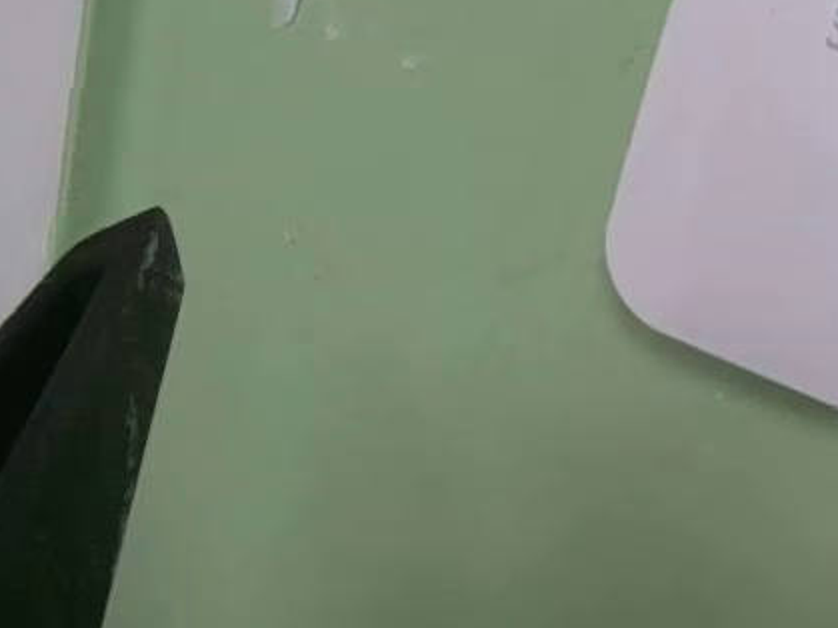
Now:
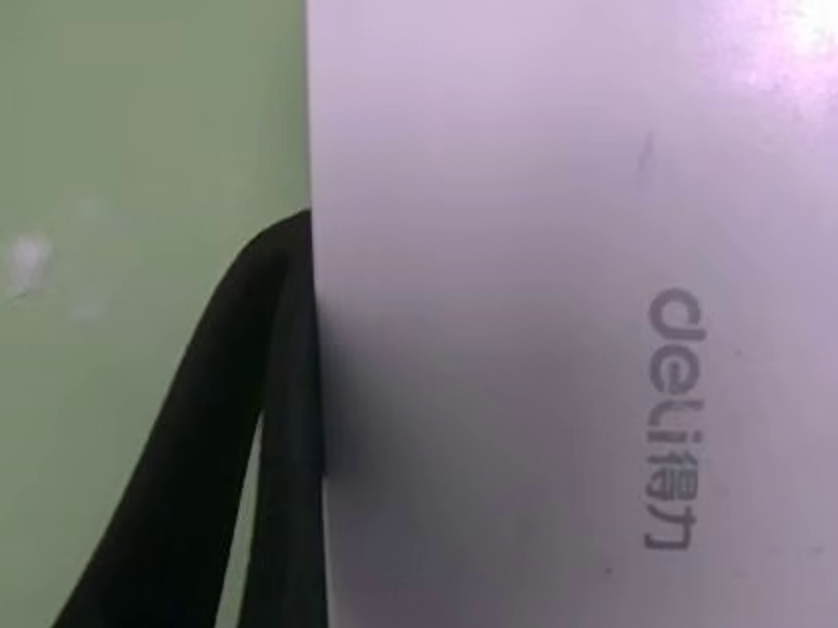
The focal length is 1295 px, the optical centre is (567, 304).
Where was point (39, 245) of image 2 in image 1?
out of view
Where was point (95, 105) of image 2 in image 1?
out of view
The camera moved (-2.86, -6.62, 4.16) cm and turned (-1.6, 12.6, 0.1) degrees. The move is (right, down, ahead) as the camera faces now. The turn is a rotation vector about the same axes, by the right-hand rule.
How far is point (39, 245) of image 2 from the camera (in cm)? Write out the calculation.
Match in image 1: out of view, so can't triangulate
Depth by eye ≈ 21.3 cm
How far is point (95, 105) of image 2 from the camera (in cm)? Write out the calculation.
Match in image 1: out of view, so can't triangulate
Depth by eye ≈ 20.8 cm
